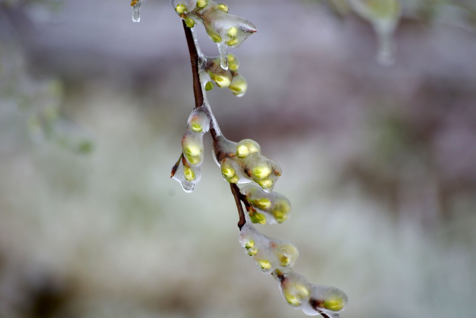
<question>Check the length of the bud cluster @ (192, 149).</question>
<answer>About 2.0 centimetres.</answer>
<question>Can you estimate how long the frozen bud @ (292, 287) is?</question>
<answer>About 1.0 centimetres.</answer>
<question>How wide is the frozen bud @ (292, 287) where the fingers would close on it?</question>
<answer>About 0.7 centimetres.</answer>
